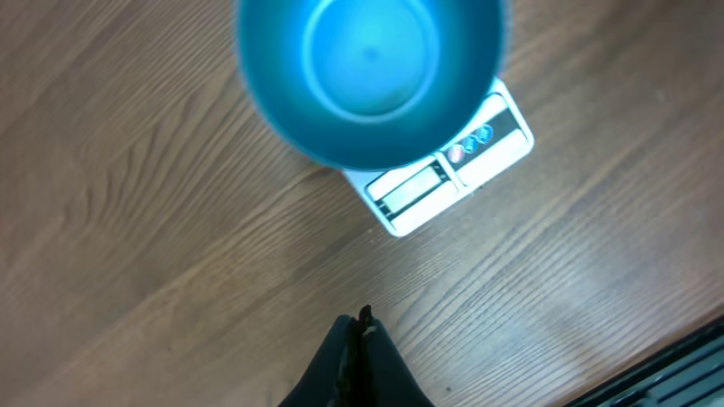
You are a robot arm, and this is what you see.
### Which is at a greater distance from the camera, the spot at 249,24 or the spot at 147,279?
the spot at 147,279

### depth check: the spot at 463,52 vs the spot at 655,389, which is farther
the spot at 655,389

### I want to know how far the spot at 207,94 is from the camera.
approximately 334 millimeters

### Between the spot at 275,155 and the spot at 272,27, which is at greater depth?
the spot at 275,155

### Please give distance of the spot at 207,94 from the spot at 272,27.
approximately 111 millimeters

